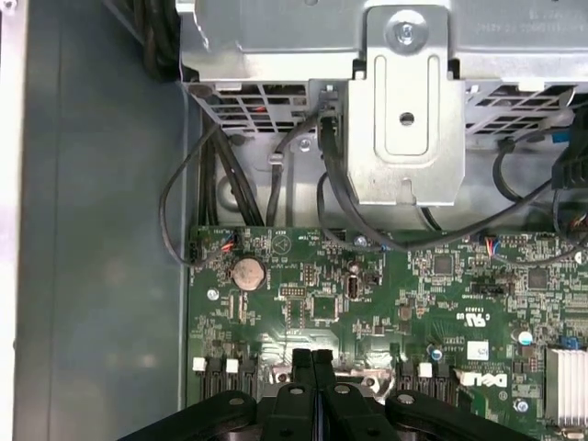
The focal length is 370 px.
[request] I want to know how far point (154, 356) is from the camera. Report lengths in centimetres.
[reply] 19.4 cm.
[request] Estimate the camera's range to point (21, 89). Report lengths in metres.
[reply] 0.091 m.
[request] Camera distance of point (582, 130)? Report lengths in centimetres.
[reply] 17.2 cm.
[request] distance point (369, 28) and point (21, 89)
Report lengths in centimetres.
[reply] 12.8 cm.
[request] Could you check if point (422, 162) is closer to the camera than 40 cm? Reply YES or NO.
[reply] YES.
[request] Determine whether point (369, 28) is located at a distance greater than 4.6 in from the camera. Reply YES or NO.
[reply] YES.
